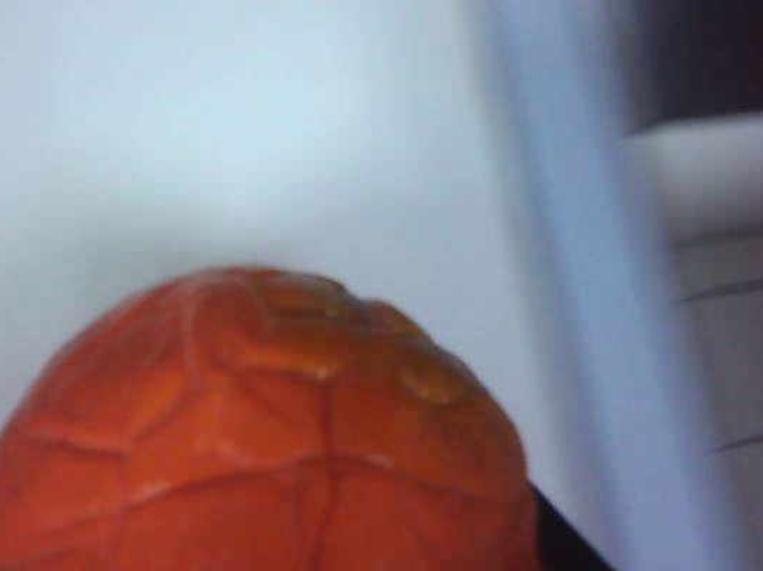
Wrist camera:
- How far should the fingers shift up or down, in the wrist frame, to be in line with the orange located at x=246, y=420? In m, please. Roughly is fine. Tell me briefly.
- Should be 0.03 meters up.
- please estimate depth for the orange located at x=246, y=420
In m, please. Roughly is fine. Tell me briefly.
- Roughly 0.06 meters.
